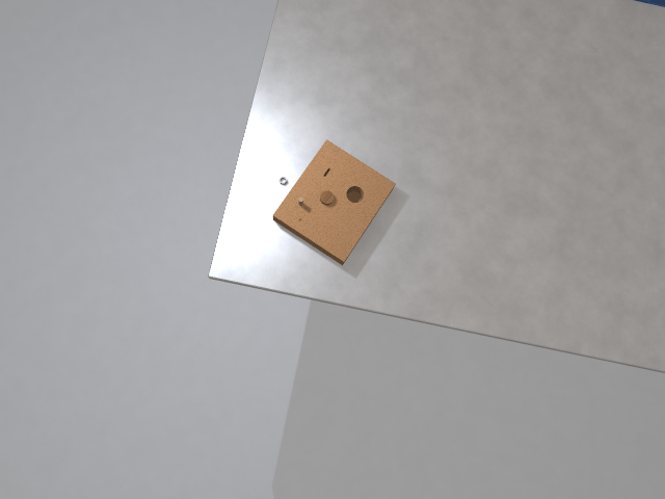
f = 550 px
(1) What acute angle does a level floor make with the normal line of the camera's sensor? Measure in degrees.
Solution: 77
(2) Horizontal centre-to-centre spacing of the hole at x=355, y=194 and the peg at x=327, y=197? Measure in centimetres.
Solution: 6.3
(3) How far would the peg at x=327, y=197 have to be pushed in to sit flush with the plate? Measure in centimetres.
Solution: 1.1
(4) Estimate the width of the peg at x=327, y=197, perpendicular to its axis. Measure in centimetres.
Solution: 2.9
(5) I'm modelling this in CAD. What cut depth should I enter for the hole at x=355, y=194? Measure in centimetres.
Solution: 3.6
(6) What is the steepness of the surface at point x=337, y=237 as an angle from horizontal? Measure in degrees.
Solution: 0
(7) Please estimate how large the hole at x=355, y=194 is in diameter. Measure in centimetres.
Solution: 3.8
